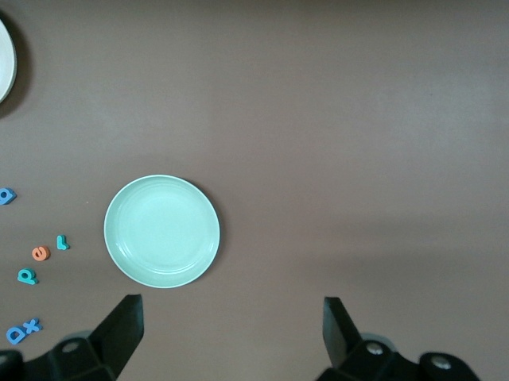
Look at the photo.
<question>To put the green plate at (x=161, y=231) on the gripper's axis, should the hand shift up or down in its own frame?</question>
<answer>Down.</answer>
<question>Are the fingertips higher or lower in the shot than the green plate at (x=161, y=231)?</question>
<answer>Lower.</answer>
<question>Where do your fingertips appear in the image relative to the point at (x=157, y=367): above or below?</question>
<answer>Above.</answer>
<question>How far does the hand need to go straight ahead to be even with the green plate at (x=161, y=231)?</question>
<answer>About 0.38 metres.</answer>
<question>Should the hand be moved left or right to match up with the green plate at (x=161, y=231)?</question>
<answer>Left.</answer>
